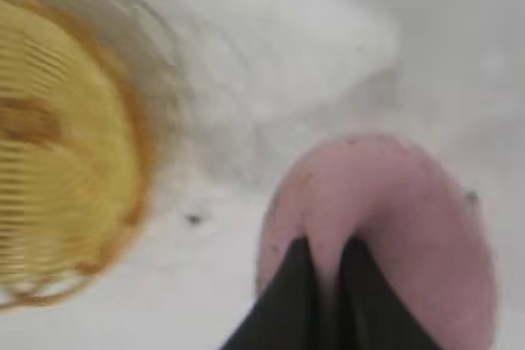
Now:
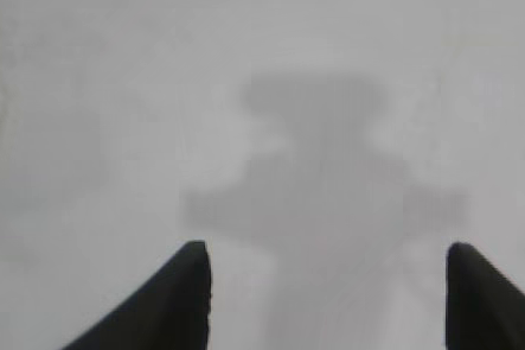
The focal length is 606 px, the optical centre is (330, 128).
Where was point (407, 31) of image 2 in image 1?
out of view
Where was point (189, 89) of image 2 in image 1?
out of view
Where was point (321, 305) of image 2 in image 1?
out of view
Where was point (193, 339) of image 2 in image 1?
on the gripper
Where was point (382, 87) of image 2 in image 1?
out of view
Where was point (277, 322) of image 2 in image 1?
out of view
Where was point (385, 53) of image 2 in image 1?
out of view
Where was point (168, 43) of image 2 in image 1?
out of view
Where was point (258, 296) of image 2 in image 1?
out of view
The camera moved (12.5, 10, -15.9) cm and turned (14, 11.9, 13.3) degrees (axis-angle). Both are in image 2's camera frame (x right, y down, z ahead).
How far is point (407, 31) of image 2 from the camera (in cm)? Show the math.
Same point in image 1: out of view, so can't triangulate
Depth ≈ 38.9 cm
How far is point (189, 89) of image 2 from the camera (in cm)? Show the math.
Same point in image 1: out of view, so can't triangulate
Depth ≈ 36.0 cm
